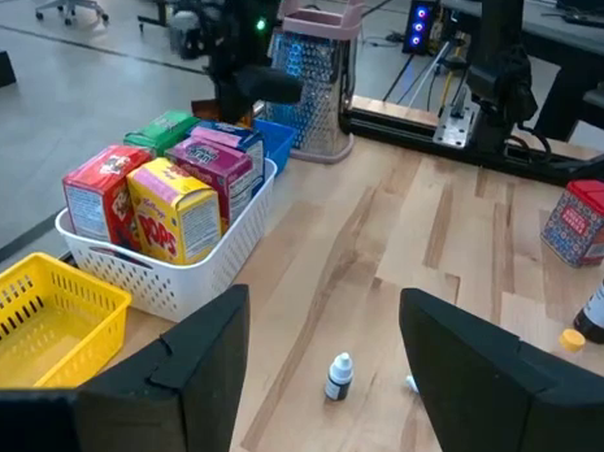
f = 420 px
Measured from the fingertips in the gripper frame, the small white-capped bottle at (340, 373) lies 1 in to the right, 6 in down and 7 in forward.
Measured from the fingertips in the gripper frame, the yellow bin at (29, 334) lies 9 in to the left, 6 in down and 8 in forward.
The white basket at (170, 288) lies to the gripper's left.
